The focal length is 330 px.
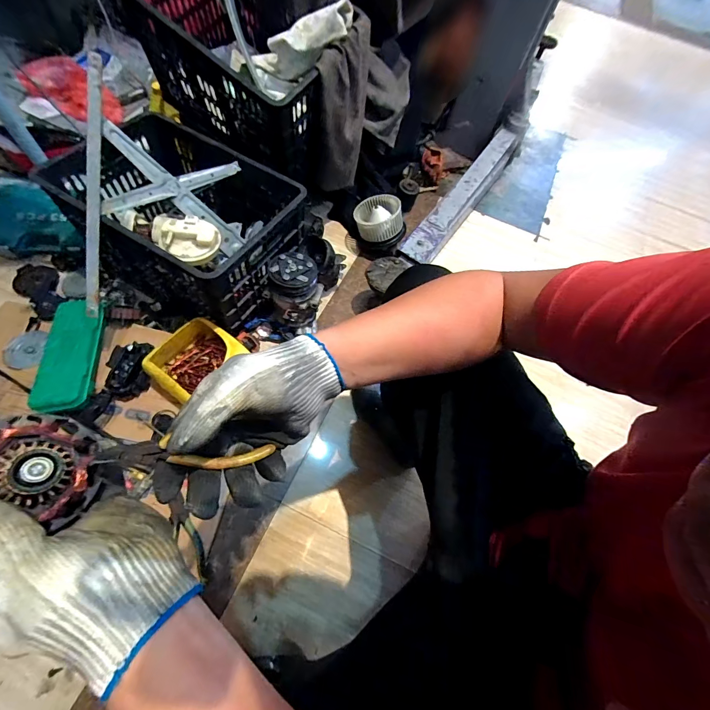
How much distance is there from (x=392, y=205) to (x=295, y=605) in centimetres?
106.1

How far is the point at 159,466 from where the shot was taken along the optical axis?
0.242 meters

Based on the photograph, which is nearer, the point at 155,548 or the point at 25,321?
the point at 155,548

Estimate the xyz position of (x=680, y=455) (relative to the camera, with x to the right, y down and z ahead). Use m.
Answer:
(0.194, 0.060, 0.196)

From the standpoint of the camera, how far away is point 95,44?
1.127 metres

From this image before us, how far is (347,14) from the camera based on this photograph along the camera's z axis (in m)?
0.717

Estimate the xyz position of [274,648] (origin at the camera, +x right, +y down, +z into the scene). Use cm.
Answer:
(-14.7, 53.7, 60.4)

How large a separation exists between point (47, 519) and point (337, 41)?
96.5cm

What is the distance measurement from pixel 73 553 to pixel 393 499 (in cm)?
66.0

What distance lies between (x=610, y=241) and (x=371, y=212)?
1.083 metres

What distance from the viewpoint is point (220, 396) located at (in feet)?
0.742

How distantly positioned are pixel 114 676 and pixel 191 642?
0.120ft

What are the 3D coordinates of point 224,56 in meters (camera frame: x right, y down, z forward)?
(-0.397, -0.906, 1.003)

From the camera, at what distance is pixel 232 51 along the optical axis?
983 millimetres

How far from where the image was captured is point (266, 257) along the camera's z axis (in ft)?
2.533

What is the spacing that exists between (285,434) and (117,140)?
0.714m

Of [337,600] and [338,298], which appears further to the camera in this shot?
[338,298]

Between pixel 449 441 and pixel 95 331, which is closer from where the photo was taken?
pixel 449 441

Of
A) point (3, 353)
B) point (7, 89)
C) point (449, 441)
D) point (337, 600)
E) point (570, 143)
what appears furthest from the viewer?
point (570, 143)

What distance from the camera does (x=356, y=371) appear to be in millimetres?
298

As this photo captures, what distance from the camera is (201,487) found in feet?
0.824

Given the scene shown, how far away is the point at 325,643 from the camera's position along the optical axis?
0.611 m

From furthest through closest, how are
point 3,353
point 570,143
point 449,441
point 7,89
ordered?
1. point 570,143
2. point 7,89
3. point 3,353
4. point 449,441
